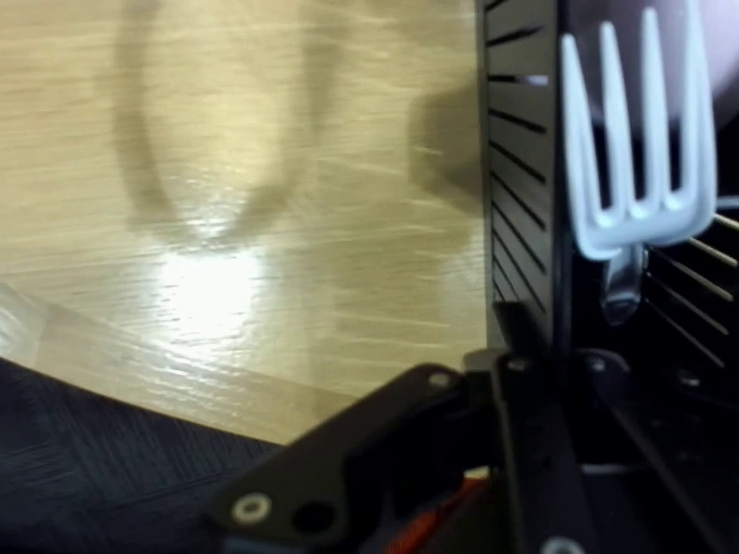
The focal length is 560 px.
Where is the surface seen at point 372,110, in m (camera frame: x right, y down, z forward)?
(0.001, -0.059, 0.199)

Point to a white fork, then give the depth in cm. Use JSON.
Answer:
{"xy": [644, 224], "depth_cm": 11.0}

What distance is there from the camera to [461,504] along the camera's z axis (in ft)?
0.29

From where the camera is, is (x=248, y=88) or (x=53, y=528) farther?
(x=53, y=528)

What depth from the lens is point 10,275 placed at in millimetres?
215

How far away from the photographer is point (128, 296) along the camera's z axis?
0.719 ft

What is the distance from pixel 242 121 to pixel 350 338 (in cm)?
9.0

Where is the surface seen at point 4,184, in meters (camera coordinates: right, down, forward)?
(-0.124, -0.032, 0.205)

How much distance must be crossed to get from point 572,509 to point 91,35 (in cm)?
19.6

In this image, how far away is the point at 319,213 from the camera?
21.1 centimetres

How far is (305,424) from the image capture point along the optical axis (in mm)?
236

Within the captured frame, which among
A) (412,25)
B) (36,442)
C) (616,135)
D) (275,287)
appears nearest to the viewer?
(616,135)

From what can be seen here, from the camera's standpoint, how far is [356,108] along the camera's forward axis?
0.652 ft

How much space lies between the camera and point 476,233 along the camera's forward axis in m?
0.21

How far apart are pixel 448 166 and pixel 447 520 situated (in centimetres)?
14.5

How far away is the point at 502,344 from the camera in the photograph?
15.1 cm

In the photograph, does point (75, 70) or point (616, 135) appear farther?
point (75, 70)

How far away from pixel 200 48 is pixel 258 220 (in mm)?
60
